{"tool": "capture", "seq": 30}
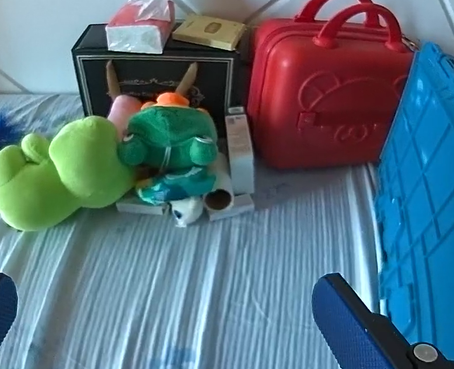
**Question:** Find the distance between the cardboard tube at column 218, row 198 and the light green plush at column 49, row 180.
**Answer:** 9.4 in

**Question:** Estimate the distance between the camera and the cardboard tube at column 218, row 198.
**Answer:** 20.6 in

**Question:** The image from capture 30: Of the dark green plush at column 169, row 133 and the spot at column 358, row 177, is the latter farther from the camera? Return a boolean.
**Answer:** true

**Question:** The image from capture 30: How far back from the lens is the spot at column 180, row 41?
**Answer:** 21.3 in

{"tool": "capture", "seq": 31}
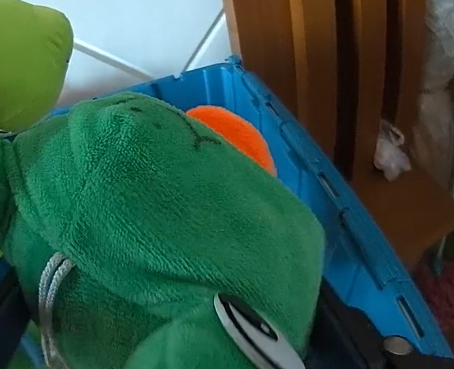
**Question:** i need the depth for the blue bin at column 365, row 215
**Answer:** 9.5 in

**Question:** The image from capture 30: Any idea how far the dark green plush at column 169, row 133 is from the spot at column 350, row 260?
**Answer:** 12.6 in

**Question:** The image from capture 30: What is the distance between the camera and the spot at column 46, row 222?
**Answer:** 17.1 in

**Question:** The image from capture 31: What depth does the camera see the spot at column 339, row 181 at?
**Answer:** 10.7 in

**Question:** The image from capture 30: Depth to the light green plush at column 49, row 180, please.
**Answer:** 16.4 in

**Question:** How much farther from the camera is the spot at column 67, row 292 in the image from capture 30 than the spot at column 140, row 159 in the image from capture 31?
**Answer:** 13.5 in

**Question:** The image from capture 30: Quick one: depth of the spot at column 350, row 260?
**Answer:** 20.1 in

